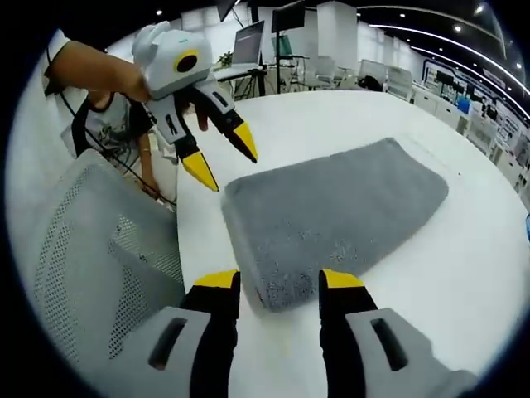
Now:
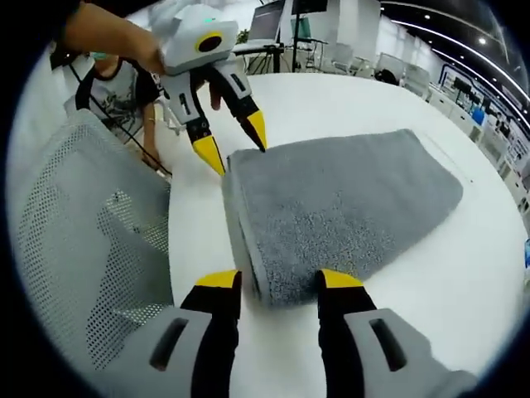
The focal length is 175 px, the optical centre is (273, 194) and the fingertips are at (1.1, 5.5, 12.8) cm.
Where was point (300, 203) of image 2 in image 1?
[291, 223]
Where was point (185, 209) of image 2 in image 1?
[190, 235]
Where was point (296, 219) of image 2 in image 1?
[288, 235]
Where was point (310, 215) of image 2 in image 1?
[301, 231]
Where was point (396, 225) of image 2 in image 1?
[379, 230]
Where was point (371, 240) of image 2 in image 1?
[357, 245]
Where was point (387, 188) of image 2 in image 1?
[370, 199]
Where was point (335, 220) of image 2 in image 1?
[323, 231]
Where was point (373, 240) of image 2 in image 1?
[359, 245]
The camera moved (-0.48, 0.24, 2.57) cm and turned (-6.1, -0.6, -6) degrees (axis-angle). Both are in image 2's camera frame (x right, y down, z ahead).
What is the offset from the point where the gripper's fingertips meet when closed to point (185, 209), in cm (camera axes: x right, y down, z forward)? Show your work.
Same point in image 1: (190, 235)
Lens distortion: small
Without the rotation = (190, 235) rotated by (6.1, 0.6, 6) degrees = (191, 207)
Disparity in x = 191 - 185 = 6 px, too small to triangulate
Depth by eye ≈ 18.1 cm
Right of the camera ≈ -10.1 cm
Down from the camera ≈ 1.7 cm
From the fingertips = (right, down, depth) - fingertips = (-10.1, 1.7, 18.1) - (1.1, 5.5, 12.8) = (-11.2, -3.8, 5.3) cm
Between the fingers? no
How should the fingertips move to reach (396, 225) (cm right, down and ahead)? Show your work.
Same point in image 1: (379, 230)
Lens distortion: too large to triangulate
Depth by eye ≈ 14.5 cm
Right of the camera ≈ 12.5 cm
Down from the camera ≈ 3.1 cm
From the fingertips = (right, down, depth) - fingertips = (12.5, 3.1, 14.5) - (1.1, 5.5, 12.8) = (11.4, -2.4, 1.7) cm
Between the fingers? no
